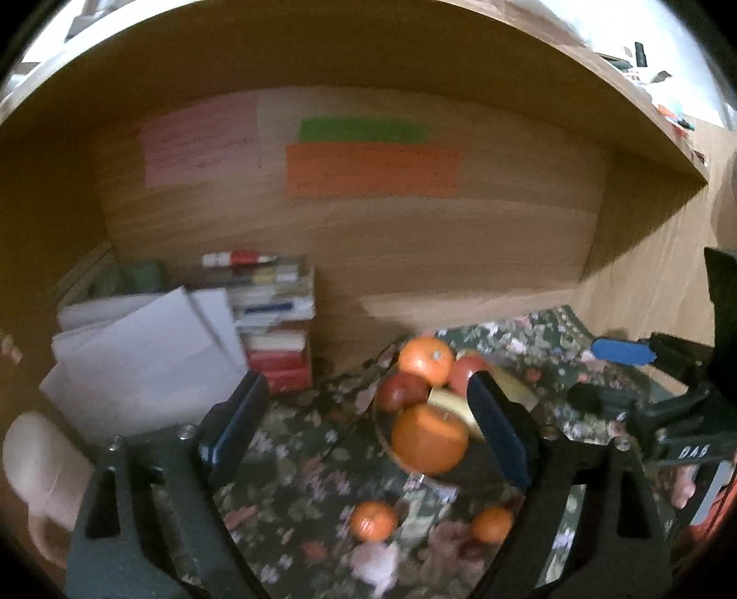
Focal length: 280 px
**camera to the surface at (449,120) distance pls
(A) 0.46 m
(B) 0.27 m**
B

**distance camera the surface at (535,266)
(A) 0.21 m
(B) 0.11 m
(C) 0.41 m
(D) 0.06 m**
C

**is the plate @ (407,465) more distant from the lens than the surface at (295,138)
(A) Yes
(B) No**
B

